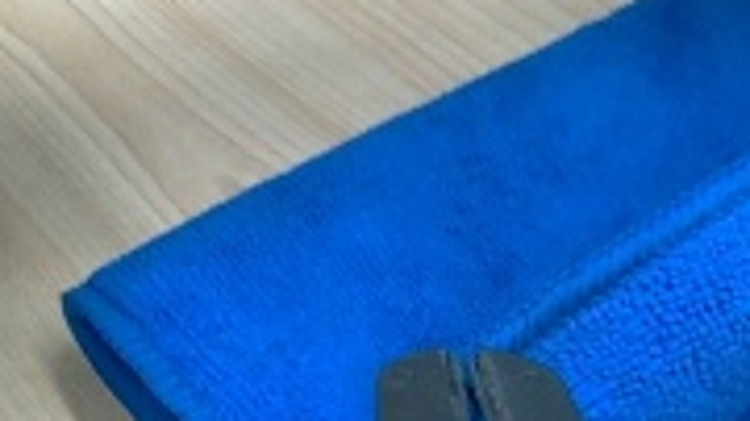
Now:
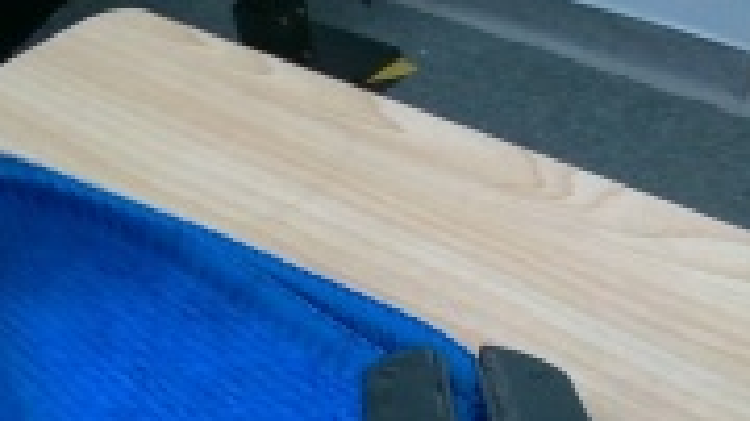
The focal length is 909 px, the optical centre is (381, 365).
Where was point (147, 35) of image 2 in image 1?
out of view
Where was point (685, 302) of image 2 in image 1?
out of view
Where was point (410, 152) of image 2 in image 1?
out of view
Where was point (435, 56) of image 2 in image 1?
out of view
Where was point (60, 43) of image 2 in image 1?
out of view
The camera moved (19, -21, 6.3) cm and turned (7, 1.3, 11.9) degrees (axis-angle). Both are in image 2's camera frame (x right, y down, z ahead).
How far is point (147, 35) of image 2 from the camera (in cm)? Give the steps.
Same point in image 1: out of view, so can't triangulate
Depth by eye ≈ 47.0 cm
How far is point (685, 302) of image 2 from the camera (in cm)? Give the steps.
Same point in image 1: out of view, so can't triangulate
Depth by eye ≈ 30.5 cm
